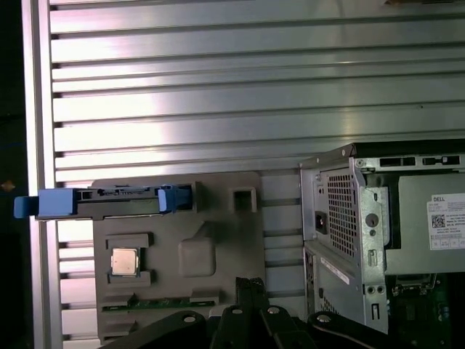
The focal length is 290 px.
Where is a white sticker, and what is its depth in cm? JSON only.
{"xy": [446, 209], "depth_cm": 22.0}
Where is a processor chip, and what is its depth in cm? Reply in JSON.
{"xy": [125, 258], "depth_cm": 35.4}
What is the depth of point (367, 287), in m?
0.203
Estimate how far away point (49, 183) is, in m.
0.376
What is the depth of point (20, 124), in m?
1.213
